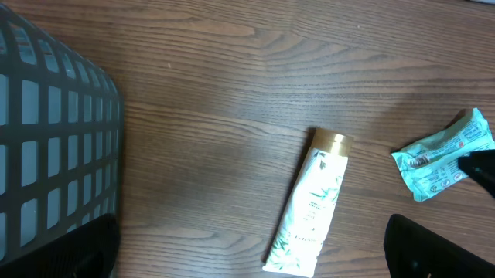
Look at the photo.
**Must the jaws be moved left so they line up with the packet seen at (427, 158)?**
no

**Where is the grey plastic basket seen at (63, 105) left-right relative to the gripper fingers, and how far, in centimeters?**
The horizontal offset in the image from the tool tip to the grey plastic basket seen at (63, 105) is 13.3 cm to the left.

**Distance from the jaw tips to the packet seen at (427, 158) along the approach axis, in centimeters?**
Along the tool axis, the packet seen at (427, 158) sits beyond the tool tip by 23.4 cm.

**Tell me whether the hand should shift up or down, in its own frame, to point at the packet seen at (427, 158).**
For pointing at the packet seen at (427, 158), the required vertical shift in the gripper's frame is down.

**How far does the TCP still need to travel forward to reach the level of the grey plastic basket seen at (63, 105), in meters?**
Depth-wise, along the approach, the grey plastic basket seen at (63, 105) lies in front of the fingers by 0.100 m.

